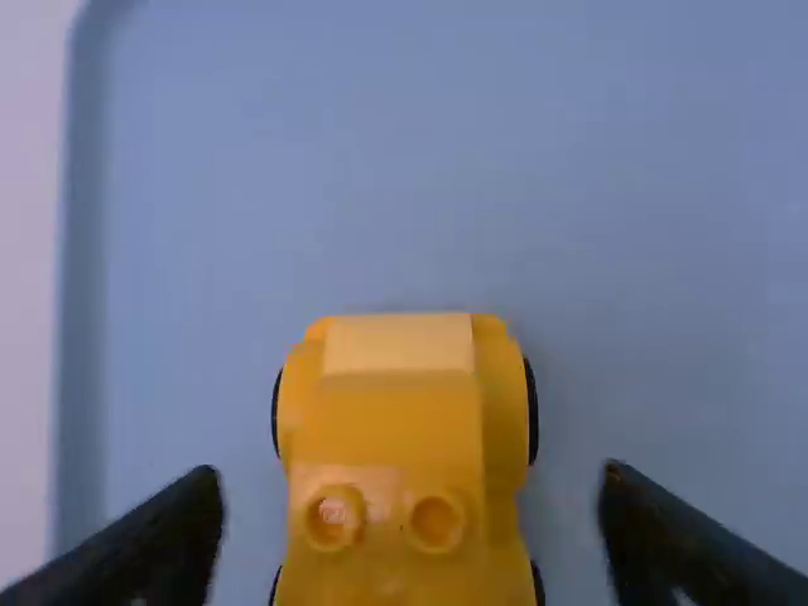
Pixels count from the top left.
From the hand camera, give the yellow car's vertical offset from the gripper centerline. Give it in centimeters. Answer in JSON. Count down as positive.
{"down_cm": -2.0}
